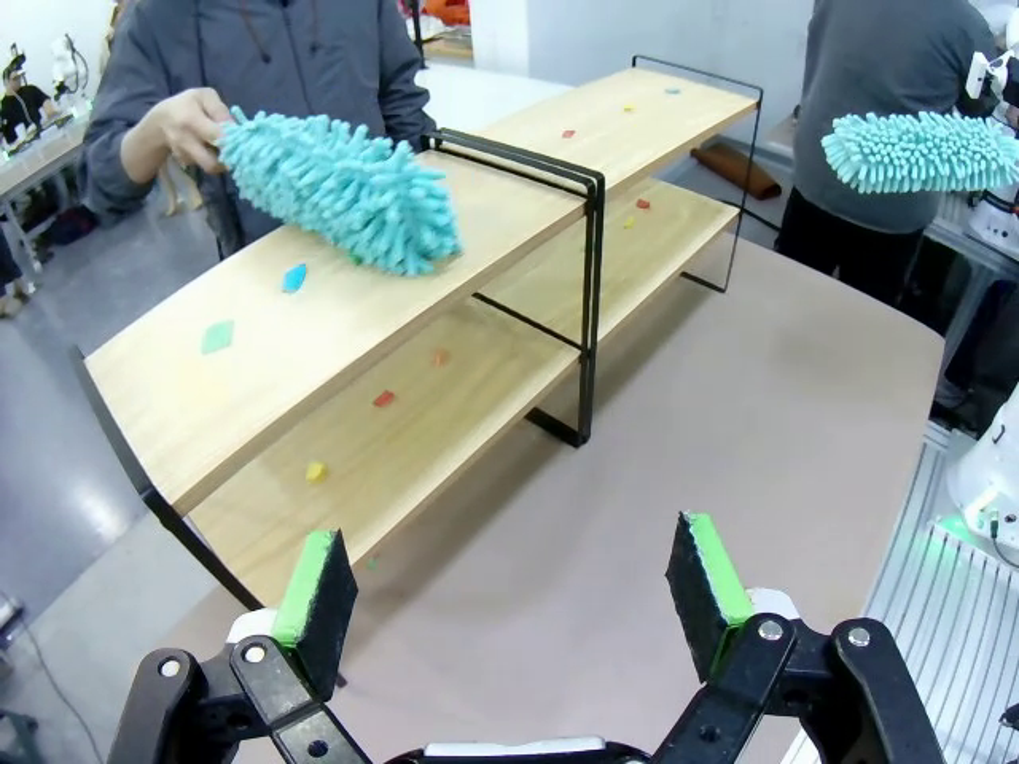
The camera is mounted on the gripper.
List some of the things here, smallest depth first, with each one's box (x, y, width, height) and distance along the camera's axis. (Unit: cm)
1. wooden two-tier shelf: [81, 59, 678, 547], 33.5 cm
2. green paper scrap: [201, 320, 33, 35], 37.4 cm

